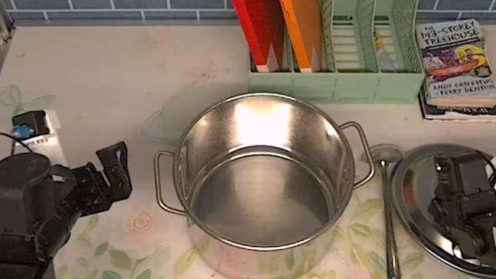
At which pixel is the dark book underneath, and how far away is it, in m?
(494, 109), 1.068 m
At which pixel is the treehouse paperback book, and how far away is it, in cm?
(458, 73), 108.9 cm
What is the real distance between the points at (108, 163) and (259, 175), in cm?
33.8
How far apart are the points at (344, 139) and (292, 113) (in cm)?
9.5
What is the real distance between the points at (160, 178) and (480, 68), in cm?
66.2
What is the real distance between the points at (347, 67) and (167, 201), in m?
0.53
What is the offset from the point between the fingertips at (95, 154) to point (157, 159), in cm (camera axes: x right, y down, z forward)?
7.9, 1.2, 3.9
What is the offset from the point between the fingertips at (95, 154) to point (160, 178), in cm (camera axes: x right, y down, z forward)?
8.7, 3.6, 1.9
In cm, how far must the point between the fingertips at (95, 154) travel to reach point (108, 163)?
9.6
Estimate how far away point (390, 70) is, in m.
1.14
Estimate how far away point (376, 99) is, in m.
1.08
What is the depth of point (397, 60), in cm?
117.0
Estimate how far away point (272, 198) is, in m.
1.00
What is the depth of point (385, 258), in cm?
89.7
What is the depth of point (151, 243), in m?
0.92
